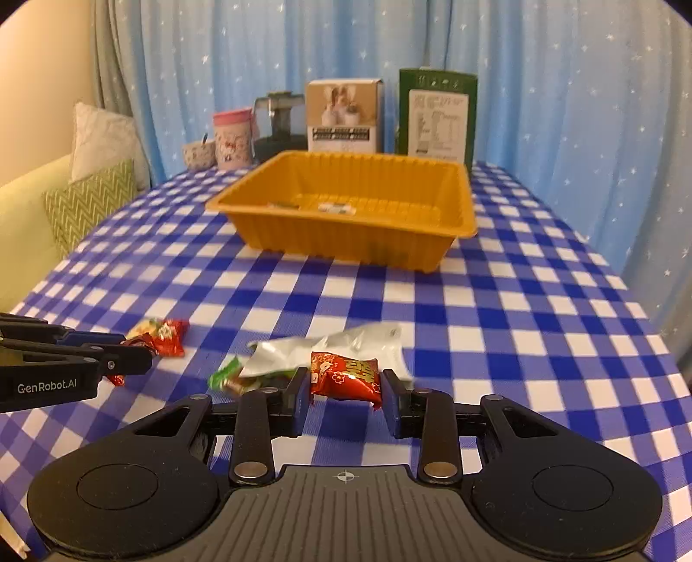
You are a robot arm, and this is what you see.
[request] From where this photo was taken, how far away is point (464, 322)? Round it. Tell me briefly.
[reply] Approximately 26cm.
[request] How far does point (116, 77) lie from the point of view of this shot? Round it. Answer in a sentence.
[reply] I'd say 98cm.
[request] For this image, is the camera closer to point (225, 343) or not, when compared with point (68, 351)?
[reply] nope
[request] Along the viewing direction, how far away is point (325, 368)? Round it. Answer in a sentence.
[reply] It's 14cm away.
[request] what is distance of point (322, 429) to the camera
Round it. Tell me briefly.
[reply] 19cm from the camera.
